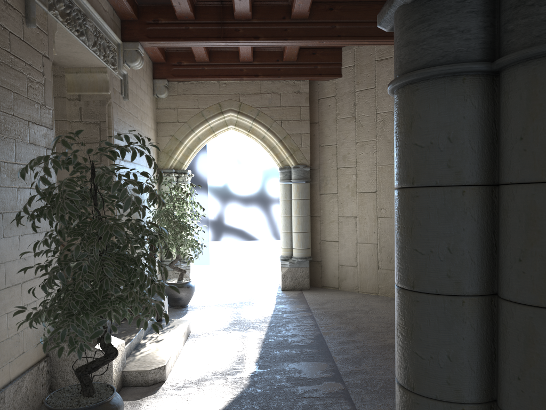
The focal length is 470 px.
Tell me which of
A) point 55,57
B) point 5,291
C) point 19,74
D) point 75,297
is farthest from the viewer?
point 55,57

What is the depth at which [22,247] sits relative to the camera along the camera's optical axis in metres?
2.74

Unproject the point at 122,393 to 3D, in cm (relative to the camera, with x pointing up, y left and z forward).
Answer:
(-111, 101, 316)

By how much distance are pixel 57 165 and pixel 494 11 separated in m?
1.78

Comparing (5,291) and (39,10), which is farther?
(39,10)

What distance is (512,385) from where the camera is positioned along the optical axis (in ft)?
3.08

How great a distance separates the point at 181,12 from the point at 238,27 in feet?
1.96

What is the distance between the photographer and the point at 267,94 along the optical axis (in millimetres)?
6558

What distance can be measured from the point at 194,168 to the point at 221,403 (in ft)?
19.6

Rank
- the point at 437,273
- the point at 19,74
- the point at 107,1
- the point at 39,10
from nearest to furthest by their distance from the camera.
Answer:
the point at 437,273 < the point at 19,74 < the point at 39,10 < the point at 107,1

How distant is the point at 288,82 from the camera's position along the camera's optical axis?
656 cm

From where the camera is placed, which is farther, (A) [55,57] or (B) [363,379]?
(A) [55,57]

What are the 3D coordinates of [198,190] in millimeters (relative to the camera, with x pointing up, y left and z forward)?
(656, 1341, 8455)

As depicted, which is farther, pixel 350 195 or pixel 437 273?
pixel 350 195

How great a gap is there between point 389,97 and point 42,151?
14.2 ft

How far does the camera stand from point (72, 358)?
3.04 meters

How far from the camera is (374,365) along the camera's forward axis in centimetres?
361

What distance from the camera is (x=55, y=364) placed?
303cm

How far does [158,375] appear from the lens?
3.33 meters

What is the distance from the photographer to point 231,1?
192 inches

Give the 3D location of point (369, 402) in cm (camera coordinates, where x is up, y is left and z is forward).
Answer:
(-109, -61, 295)

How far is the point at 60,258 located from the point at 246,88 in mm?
4787

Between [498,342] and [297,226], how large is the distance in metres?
5.68
